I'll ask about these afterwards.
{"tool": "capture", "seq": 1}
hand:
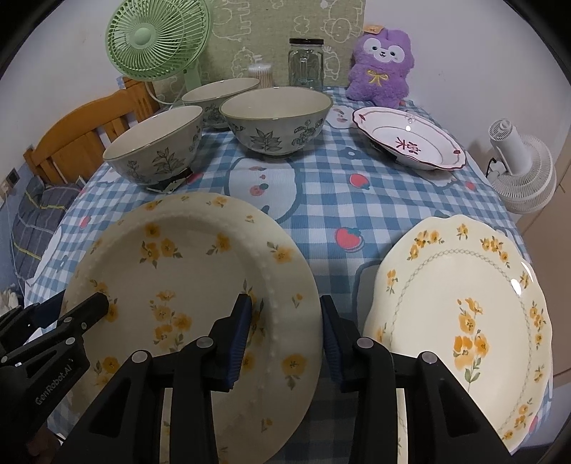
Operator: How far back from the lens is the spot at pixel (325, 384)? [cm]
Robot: 11.7 centimetres
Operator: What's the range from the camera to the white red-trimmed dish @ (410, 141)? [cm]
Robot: 27.2 centimetres
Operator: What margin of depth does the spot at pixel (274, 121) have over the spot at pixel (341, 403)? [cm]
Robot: 6.7 centimetres
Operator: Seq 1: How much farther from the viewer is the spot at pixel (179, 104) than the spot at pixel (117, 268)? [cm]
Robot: 24.3 centimetres
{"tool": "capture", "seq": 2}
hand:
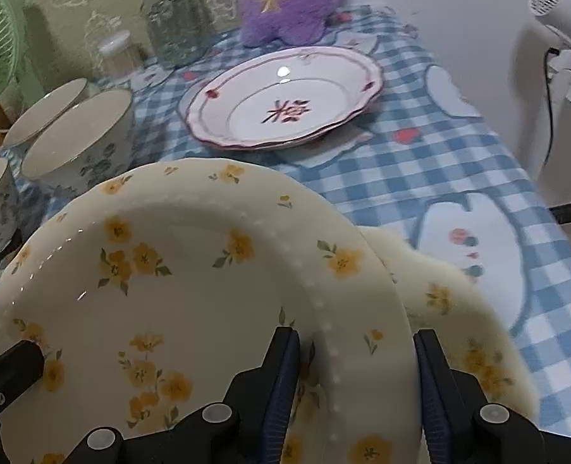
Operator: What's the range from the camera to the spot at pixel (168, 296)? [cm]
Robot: 15.8 centimetres
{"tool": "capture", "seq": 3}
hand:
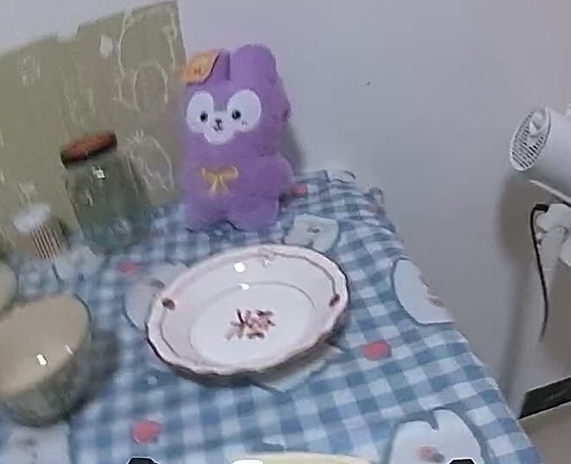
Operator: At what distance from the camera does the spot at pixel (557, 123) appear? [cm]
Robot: 58.5 centimetres
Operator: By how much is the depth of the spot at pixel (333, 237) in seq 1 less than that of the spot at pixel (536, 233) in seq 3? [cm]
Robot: 50.0 centimetres
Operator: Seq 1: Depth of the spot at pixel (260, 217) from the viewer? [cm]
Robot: 14.4 centimetres
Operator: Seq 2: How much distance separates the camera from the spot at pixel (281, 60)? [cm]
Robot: 38.6 centimetres
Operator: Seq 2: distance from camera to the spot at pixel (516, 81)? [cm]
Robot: 64.4 centimetres
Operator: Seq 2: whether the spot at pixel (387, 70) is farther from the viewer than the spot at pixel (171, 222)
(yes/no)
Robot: Yes
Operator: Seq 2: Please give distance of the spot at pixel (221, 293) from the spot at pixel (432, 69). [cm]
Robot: 32.5 centimetres
